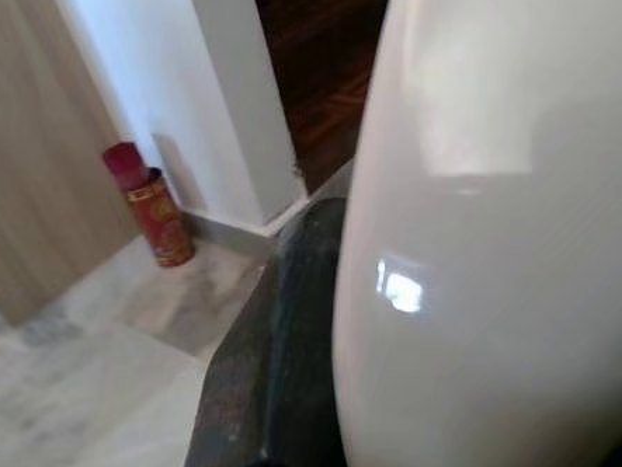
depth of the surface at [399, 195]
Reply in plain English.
It's roughly 6.9 cm from the lens.
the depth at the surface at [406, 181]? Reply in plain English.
Maybe 6.8 cm.
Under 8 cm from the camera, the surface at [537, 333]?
yes
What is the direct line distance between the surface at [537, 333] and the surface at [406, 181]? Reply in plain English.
Roughly 2.3 cm.
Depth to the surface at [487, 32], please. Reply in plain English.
That's 6.0 cm.
